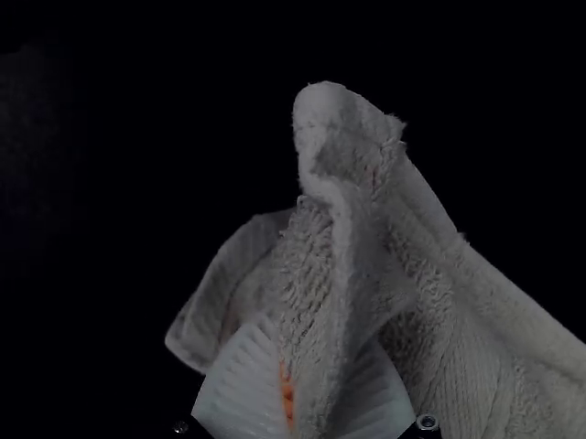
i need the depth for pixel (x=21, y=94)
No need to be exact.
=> 0.28 m
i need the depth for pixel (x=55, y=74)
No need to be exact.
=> 0.28 m
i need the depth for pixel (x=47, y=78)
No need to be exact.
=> 0.28 m
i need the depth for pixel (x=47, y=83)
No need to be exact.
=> 0.28 m
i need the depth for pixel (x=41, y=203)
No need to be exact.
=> 0.24 m
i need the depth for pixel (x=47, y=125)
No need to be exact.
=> 0.26 m
